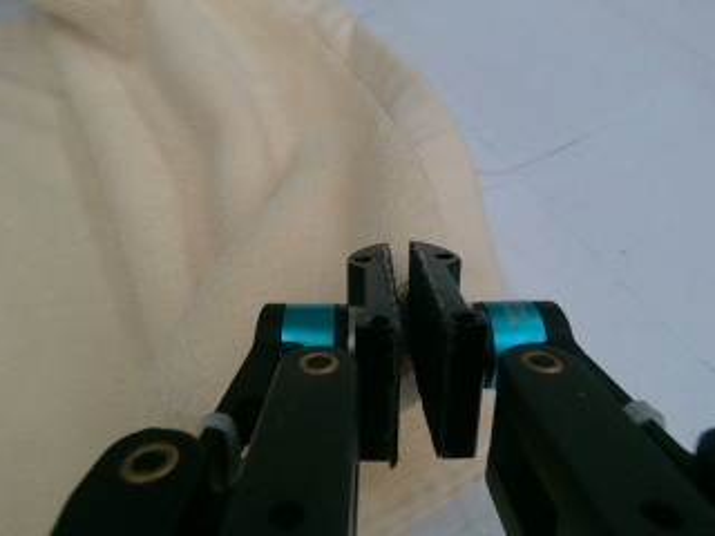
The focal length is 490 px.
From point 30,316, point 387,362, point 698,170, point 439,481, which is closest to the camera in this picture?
point 387,362

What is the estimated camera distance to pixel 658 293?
194 millimetres

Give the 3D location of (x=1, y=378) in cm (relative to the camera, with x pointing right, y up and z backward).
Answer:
(-13.4, -4.2, -17.9)

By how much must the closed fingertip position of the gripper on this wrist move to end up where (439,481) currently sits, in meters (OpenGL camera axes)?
(0.020, -0.062, -0.044)

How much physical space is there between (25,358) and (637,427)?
0.204 metres

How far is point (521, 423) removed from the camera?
0.065m

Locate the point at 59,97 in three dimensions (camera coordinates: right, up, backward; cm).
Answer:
(-16.2, 9.3, -25.8)

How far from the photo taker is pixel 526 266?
0.201 meters

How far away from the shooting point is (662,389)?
0.174 metres

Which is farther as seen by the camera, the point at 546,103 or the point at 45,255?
the point at 546,103

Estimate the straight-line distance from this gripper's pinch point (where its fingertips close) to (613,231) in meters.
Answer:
0.143

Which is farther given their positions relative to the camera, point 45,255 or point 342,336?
point 45,255

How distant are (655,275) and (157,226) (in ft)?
0.669

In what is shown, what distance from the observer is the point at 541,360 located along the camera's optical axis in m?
0.072

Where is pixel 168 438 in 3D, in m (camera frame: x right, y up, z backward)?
(-0.023, -0.021, -0.059)

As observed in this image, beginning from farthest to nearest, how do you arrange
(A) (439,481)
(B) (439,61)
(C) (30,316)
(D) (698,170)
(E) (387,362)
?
(B) (439,61), (D) (698,170), (C) (30,316), (A) (439,481), (E) (387,362)

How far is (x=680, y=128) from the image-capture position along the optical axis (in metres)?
0.239

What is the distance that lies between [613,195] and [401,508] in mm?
162

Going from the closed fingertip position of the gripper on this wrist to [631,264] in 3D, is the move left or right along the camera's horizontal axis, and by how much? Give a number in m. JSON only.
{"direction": "right", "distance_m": 0.106}

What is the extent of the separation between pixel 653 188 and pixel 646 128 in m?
0.039

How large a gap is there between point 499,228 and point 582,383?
151 mm

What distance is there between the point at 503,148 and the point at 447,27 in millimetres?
98

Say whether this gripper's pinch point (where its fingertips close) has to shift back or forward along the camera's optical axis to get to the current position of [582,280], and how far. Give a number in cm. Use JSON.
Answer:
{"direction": "forward", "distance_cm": 8.5}

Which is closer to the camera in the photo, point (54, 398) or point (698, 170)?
point (54, 398)

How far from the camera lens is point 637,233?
0.684ft

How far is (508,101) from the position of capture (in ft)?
0.822

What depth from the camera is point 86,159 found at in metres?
0.234
